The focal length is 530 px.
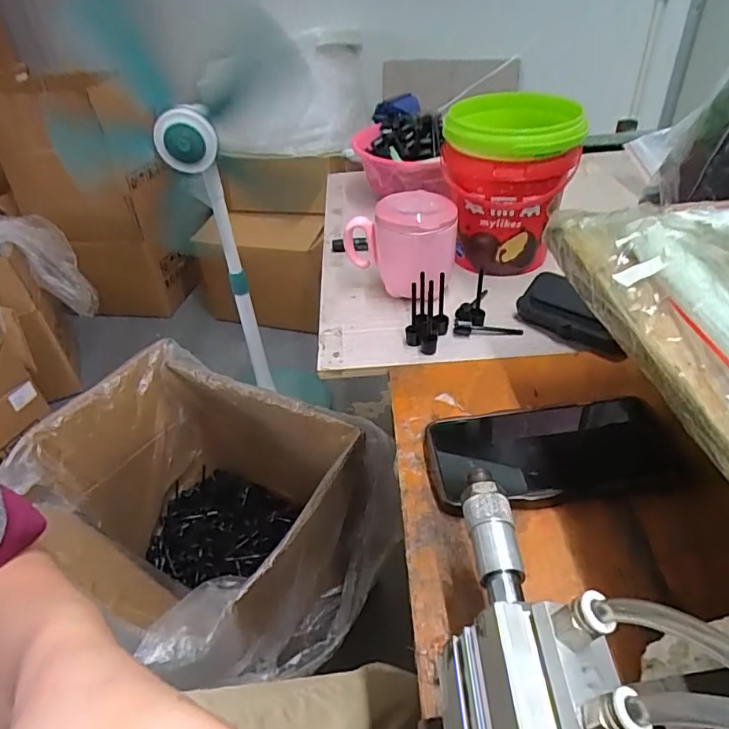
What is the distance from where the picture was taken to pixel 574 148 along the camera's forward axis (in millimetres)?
475

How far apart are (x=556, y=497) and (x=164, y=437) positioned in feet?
2.78

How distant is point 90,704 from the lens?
0.15 metres

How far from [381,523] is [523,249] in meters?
0.44

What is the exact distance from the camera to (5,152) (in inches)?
70.75

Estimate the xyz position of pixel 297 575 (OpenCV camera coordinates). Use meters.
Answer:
(-0.085, 0.265, 0.661)

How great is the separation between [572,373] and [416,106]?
538mm

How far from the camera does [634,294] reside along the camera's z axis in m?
0.28

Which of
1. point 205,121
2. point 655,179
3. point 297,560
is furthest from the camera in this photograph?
point 205,121

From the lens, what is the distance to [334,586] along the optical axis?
76.0 cm

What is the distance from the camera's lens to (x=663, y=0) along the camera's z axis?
1.34 m

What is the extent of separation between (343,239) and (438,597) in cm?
43.7

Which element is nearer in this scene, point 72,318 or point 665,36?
point 665,36

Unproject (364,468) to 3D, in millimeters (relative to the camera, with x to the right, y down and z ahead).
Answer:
(1, 147, 743)

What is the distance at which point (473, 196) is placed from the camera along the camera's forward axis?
1.710 feet

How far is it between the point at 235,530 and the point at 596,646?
0.93 metres

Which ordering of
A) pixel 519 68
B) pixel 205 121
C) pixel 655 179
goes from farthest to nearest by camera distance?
pixel 519 68 > pixel 205 121 > pixel 655 179

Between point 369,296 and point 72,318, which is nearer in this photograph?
point 369,296

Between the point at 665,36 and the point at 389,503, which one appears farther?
the point at 665,36

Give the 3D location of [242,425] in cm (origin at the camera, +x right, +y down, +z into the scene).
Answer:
(-23.0, 11.5, 98.7)

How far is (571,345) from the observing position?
46.9 centimetres

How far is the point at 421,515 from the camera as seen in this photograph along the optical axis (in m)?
0.35

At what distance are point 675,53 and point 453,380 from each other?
155.5cm
